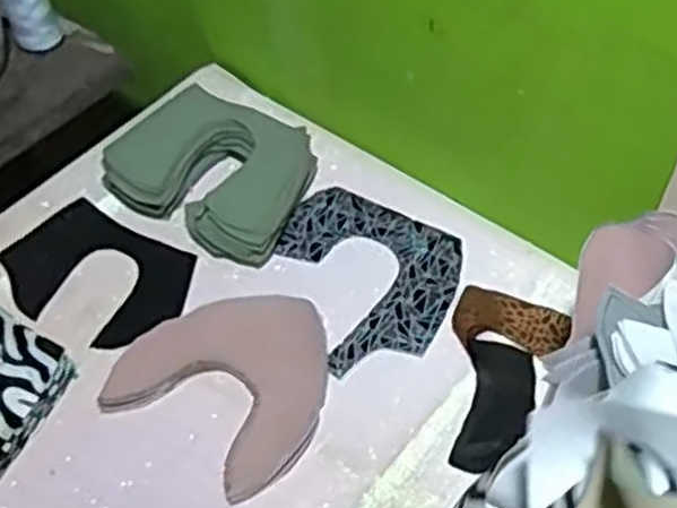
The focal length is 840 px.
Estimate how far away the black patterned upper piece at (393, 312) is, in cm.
74.2
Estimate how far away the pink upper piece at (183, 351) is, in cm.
67.9
